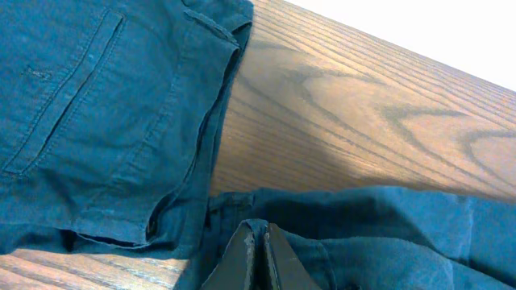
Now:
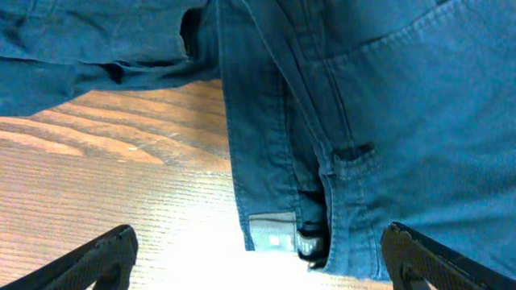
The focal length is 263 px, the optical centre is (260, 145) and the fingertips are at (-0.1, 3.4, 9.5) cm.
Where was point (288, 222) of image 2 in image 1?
out of view
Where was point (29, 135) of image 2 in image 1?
out of view
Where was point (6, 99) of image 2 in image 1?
out of view
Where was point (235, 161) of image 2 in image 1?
out of view
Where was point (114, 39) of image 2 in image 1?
[79, 217]
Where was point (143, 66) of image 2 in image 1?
[101, 241]
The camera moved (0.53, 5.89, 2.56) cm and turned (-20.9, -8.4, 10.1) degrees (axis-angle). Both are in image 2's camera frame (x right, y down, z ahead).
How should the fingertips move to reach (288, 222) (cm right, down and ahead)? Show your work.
Same point in image 1: out of view, so can't triangulate
Depth ≈ 18.4 cm
Right of the camera = (x - centre x) × depth / focal length = (288 - 260) × 18.4 / 263 = 2.0 cm
Down from the camera = (y - centre y) × depth / focal length = (222 - 145) × 18.4 / 263 = 5.4 cm
From the fingertips = (right, down, depth) - fingertips = (2.0, 5.4, 18.4) - (-0.1, 3.4, 9.5) = (2.1, 2.0, 8.9) cm
Between the fingers? no
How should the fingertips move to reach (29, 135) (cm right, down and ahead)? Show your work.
Same point in image 1: out of view, so can't triangulate
Depth ≈ 19.2 cm
Right of the camera ≈ -17.1 cm
Down from the camera ≈ -0.7 cm
From the fingertips = (right, down, depth) - fingertips = (-17.1, -0.7, 19.2) - (-0.1, 3.4, 9.5) = (-17.0, -4.1, 9.7) cm
Between the fingers? no
